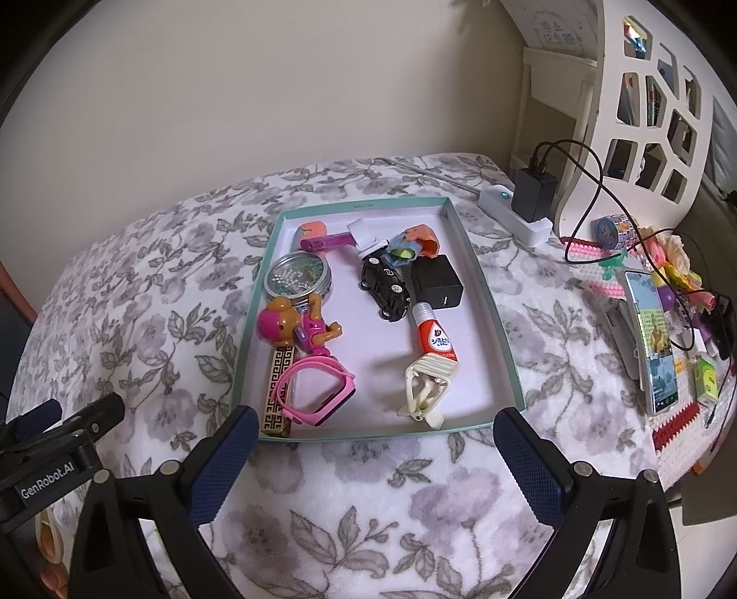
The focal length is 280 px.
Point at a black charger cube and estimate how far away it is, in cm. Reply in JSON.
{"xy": [436, 281], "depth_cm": 26.0}
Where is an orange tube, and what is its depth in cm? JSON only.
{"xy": [435, 339], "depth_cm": 23.5}
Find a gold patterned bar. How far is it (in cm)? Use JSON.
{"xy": [274, 411], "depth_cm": 21.3}
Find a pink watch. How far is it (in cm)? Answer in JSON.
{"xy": [318, 392], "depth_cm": 23.7}
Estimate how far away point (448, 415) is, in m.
0.218
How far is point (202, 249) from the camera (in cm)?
37.8
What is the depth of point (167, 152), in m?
0.423
